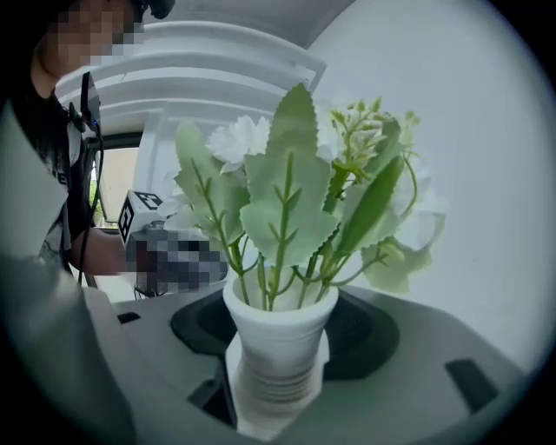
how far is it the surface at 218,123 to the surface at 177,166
Approx. 40.5 cm.
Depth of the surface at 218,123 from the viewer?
Approx. 74.7 cm.
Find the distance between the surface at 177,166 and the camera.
Approx. 67.8 cm.
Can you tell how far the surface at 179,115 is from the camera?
Approx. 62.2 cm.
